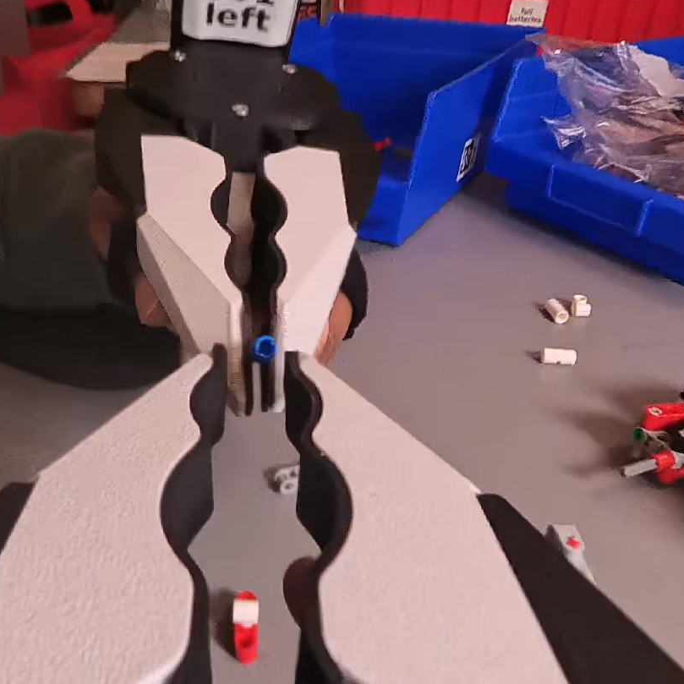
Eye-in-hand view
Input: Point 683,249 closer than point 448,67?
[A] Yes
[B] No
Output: A
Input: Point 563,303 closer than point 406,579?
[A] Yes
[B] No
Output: B
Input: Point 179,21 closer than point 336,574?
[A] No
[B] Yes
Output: A
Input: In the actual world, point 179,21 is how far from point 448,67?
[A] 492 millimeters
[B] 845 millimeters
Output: A
